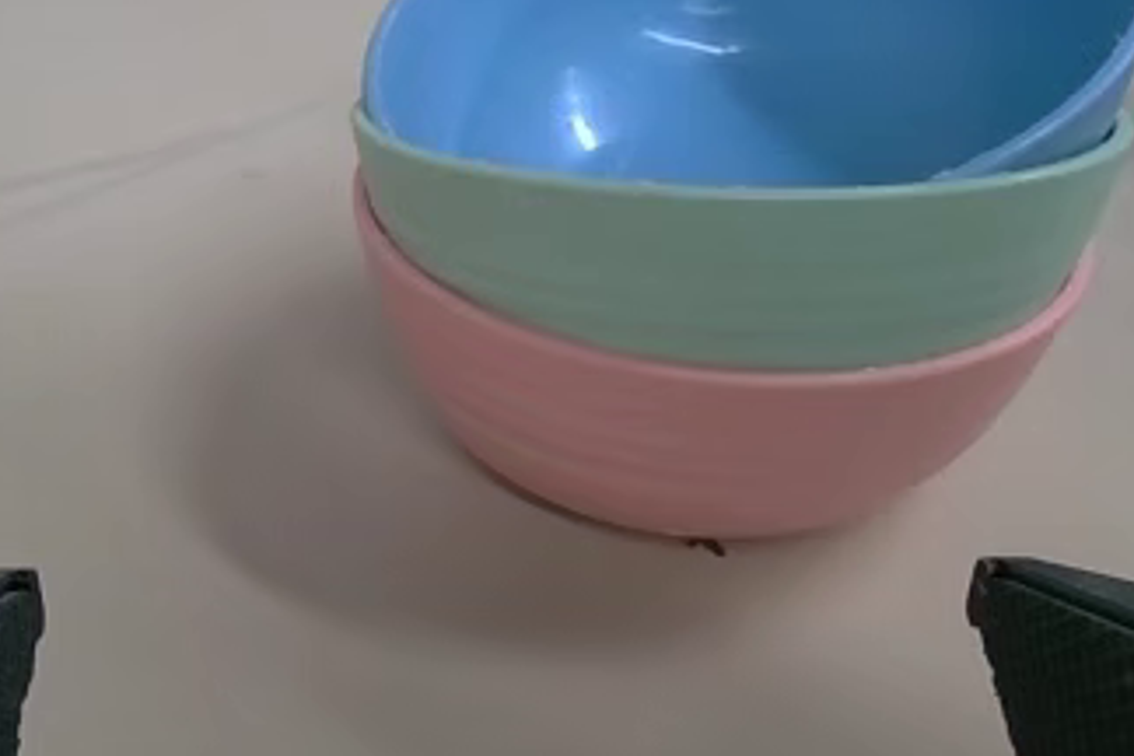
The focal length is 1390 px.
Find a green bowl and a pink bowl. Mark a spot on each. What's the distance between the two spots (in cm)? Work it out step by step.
Green bowl: at (736, 278), depth ≈ 19.1 cm
Pink bowl: at (635, 442), depth ≈ 21.5 cm
Gap in the image plane ≈ 2.4 cm
Depth gap = 21.5 - 19.1 = 2.4 cm
Total distance = √(gap in the image plane² + depth gap²) = √(2.4² + 2.4²) = 3.4 cm
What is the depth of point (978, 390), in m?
0.21
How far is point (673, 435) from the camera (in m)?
0.21
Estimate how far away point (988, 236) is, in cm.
19.0
